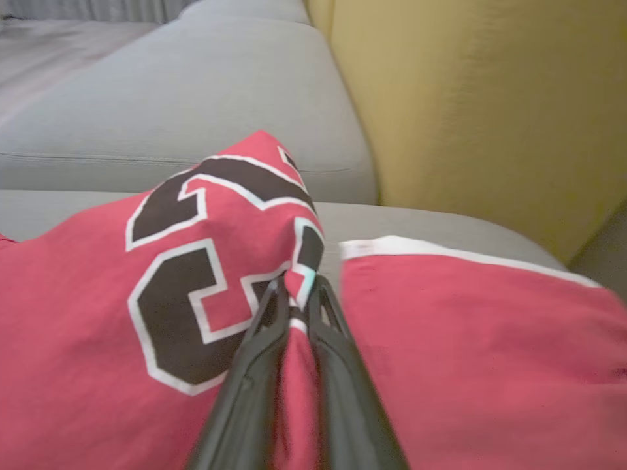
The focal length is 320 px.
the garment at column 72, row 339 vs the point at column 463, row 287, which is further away point at column 463, row 287
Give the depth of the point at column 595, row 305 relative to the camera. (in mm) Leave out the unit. 167
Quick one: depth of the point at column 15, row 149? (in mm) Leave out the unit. 382
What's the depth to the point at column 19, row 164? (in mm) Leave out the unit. 379
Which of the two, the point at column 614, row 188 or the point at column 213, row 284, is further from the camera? point at column 614, row 188
